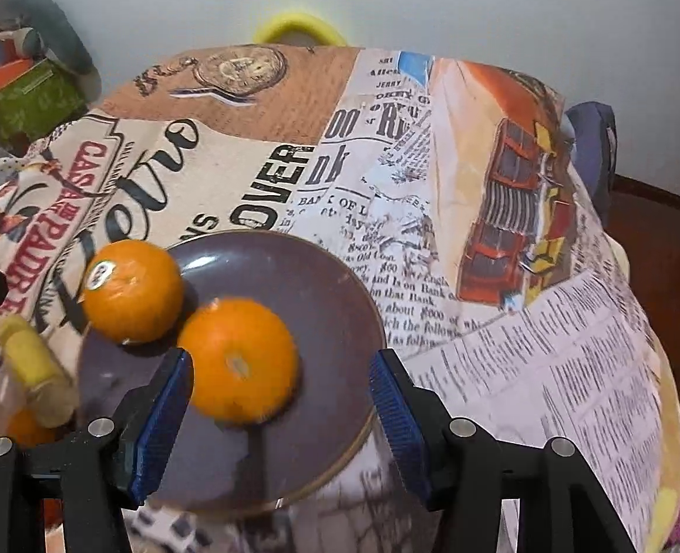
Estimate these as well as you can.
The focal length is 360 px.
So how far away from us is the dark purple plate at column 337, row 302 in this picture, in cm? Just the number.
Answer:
22.9
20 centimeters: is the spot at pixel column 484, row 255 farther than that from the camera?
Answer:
Yes
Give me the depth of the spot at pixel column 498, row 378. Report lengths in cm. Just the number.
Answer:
20.8
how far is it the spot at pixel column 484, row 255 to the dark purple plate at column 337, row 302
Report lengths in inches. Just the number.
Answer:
5.0
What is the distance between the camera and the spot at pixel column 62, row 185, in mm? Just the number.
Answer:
318
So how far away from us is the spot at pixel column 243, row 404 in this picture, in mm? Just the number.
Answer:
169
